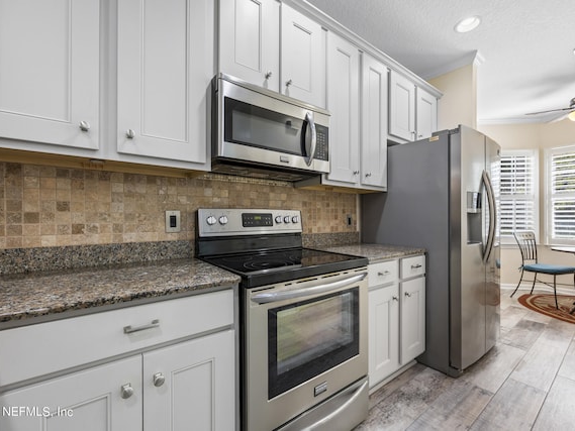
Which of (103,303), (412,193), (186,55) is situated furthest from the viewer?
(412,193)

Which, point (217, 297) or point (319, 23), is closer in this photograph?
point (217, 297)

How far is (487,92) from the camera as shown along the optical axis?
3510mm

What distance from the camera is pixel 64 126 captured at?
104cm

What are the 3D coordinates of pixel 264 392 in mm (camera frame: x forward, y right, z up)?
(1174, -97, -737)

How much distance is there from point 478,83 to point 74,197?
404 centimetres

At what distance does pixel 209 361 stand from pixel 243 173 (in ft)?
3.51

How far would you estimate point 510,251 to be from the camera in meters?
4.47

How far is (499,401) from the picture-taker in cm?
176

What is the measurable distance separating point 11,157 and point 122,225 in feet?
1.63

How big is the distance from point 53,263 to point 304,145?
1393 millimetres

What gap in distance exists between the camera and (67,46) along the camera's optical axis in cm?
104

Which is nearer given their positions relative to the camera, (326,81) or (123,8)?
(123,8)

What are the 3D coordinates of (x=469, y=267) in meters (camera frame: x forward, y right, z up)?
(2.05, 1.32, -0.38)

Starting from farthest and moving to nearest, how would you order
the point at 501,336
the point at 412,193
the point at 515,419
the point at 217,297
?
the point at 501,336 > the point at 412,193 > the point at 515,419 > the point at 217,297

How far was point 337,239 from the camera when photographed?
2.42 m

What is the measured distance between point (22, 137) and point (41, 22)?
42cm

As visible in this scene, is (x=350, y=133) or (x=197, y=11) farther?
(x=350, y=133)

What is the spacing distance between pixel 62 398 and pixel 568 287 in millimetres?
5940

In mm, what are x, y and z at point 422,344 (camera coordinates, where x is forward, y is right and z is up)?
(2147, 1027, -981)

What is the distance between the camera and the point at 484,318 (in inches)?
87.9

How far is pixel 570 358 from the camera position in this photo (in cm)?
227

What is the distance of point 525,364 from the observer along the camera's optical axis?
2.20 m
